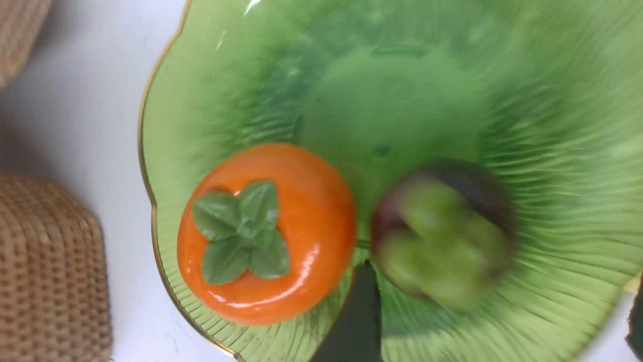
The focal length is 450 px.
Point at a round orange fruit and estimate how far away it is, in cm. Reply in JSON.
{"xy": [301, 236], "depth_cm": 19.5}
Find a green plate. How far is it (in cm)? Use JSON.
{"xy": [402, 75], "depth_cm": 23.9}
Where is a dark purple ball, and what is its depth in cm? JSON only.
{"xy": [441, 231], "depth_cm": 16.5}
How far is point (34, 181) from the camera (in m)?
0.310
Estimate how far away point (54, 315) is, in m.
0.269
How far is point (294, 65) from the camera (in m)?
0.258
